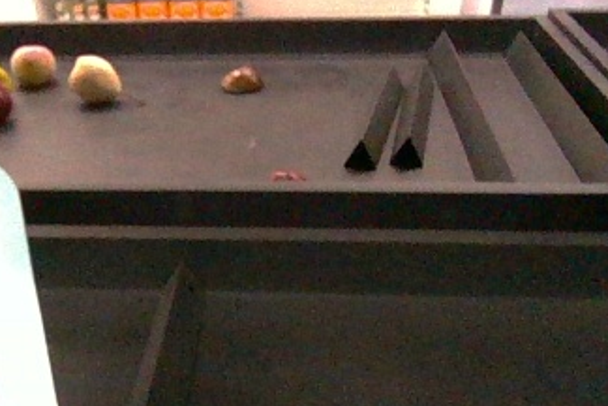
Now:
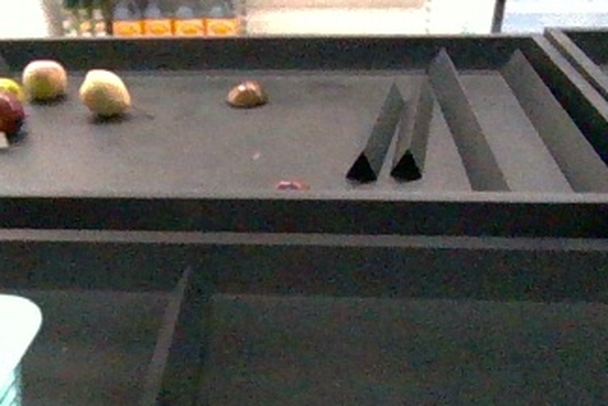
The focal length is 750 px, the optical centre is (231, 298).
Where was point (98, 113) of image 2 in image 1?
[88, 101]
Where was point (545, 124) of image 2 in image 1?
[549, 110]
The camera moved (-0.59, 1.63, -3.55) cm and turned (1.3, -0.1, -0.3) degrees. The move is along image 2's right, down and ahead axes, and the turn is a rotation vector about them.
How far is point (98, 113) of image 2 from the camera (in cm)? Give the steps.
In image 1: (88, 101)
Lens distortion: small
With the camera's turn undone = (88, 101) rotated by (-1.3, 0.1, 0.3) degrees = (91, 118)
Shift in x = 91 - 98 = -7 px, too small to triangulate
Depth by eye ~ 136.3 cm
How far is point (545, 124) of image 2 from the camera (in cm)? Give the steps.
In image 1: (549, 110)
Lens distortion: small
With the camera's turn undone = (549, 110) rotated by (-1.3, 0.1, 0.3) degrees = (550, 130)
Shift in y = 130 - 124 = 6 px, too small to triangulate
Depth by eye ~ 119.7 cm
